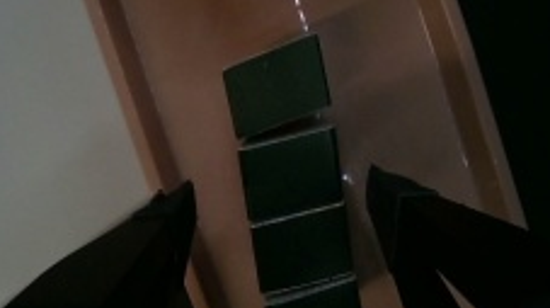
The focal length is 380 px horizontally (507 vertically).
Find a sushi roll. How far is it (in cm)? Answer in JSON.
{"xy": [289, 204], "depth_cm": 14.8}
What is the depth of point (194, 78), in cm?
17.9
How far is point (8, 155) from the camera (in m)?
0.179
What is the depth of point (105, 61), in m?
0.171
